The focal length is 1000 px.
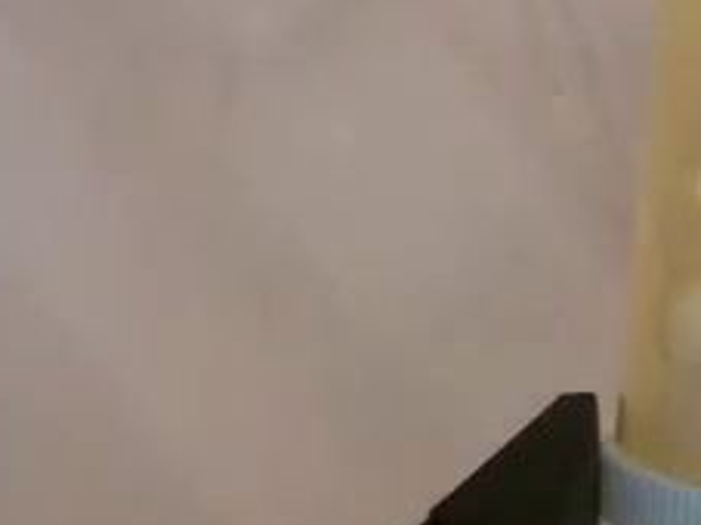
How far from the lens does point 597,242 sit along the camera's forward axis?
177 millimetres

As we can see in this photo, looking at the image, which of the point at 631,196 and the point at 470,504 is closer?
the point at 470,504

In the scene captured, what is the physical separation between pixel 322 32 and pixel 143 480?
0.305 ft

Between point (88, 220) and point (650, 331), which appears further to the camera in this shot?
point (88, 220)

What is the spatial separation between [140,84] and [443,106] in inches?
2.28

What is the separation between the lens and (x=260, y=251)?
19.8 cm

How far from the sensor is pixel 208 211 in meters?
0.201

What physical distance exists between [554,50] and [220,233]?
7.2 centimetres

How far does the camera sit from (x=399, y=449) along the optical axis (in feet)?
0.632

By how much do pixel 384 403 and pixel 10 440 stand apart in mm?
76

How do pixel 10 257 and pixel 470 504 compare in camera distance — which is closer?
pixel 470 504

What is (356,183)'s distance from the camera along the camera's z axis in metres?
0.191

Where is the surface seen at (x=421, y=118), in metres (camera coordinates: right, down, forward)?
(0.013, -0.026, 0.186)

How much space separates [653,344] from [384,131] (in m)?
0.104

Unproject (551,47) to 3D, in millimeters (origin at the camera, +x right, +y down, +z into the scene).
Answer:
(36, -39, 177)

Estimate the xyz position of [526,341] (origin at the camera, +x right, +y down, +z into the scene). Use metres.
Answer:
(0.032, 0.015, 0.183)

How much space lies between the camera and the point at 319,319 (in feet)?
0.641

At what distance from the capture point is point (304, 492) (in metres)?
0.199

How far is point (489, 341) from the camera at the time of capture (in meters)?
0.185

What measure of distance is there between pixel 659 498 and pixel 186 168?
0.136 m

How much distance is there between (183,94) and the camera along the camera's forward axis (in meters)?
0.200
